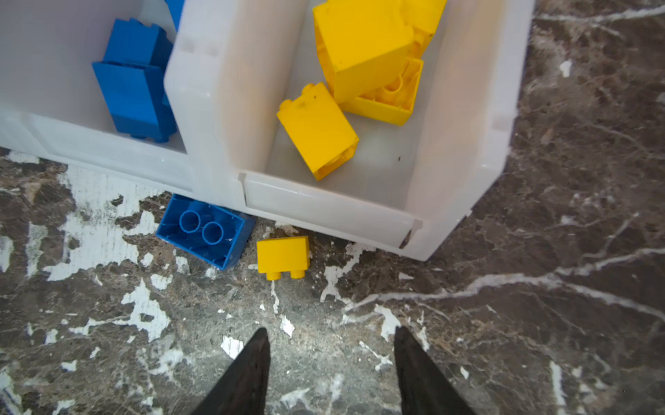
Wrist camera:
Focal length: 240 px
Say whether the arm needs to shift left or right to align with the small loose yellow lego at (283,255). Left.
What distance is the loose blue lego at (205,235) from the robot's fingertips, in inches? 3.8in.
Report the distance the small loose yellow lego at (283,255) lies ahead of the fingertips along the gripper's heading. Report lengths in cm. 5.8cm.
